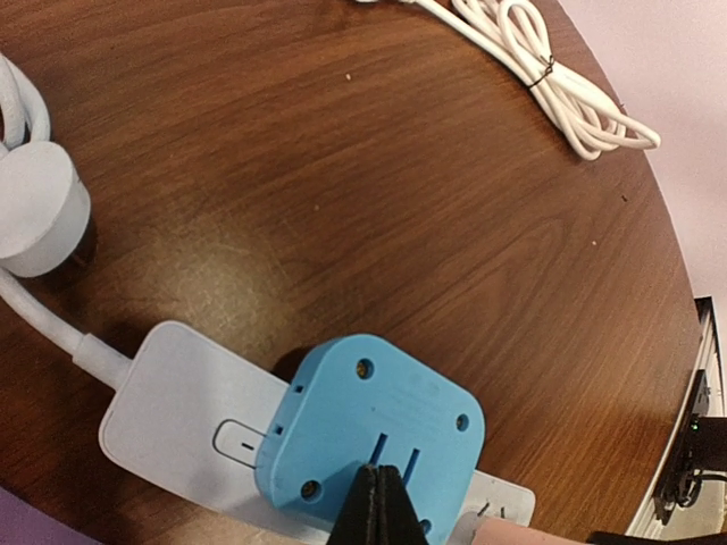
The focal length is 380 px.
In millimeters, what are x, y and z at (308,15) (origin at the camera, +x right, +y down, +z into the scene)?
(-33, -137, 160)

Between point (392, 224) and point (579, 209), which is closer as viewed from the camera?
point (392, 224)

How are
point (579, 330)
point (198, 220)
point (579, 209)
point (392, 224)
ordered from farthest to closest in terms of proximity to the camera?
point (579, 209)
point (579, 330)
point (392, 224)
point (198, 220)

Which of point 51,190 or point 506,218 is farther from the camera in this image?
point 506,218

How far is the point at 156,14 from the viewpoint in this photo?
12.3 centimetres

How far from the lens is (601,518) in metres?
0.22

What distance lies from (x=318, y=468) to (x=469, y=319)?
11.1cm

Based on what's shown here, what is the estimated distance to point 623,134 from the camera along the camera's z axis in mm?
245

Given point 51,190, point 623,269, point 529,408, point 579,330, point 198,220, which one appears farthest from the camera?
point 623,269

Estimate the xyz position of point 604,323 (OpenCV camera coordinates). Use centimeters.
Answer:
(16.8, 2.9, 24.2)

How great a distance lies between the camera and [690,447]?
0.967ft

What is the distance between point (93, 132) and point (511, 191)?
20.9 centimetres

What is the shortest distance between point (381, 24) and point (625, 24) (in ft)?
1.10

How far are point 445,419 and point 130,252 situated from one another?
0.12 m

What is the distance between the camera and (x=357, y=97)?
0.545ft

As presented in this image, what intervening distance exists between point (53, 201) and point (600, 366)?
0.987ft

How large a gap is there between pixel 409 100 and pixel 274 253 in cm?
10.9

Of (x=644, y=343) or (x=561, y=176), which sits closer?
(x=561, y=176)

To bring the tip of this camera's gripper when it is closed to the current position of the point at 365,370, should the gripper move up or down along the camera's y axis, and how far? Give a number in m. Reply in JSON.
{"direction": "up", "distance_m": 0.029}

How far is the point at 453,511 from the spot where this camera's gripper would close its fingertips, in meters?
0.03

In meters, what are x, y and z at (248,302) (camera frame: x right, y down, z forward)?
(-0.044, 0.007, 0.131)

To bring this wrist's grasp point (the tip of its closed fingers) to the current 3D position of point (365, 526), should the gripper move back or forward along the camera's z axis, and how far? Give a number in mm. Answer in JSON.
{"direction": "back", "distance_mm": 29}

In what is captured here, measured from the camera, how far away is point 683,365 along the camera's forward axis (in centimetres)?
33.3

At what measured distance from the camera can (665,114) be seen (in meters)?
0.33

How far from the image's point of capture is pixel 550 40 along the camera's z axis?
0.28 metres

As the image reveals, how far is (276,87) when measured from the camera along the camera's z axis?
5.79 inches

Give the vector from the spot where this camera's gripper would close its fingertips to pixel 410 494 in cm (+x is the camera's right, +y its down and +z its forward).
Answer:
(1.0, 0.8, 0.6)
